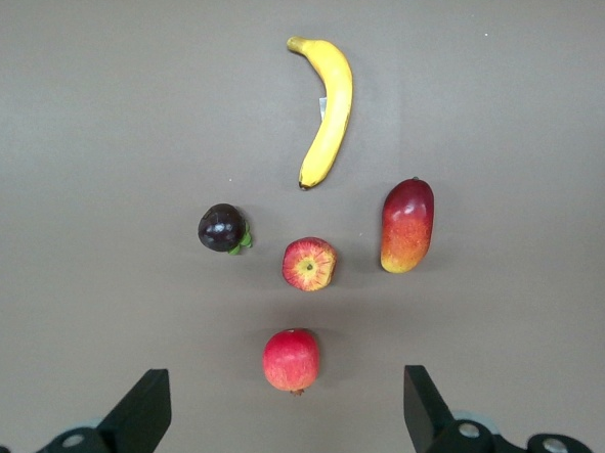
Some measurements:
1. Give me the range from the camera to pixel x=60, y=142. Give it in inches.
21.7 inches.
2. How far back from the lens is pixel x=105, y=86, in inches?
21.0 inches.
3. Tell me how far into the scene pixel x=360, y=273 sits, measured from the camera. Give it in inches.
21.2 inches.
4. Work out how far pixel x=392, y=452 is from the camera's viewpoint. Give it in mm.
574 millimeters.
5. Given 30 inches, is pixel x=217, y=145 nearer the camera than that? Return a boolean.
True
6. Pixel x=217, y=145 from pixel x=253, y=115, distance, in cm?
6.3 centimeters.
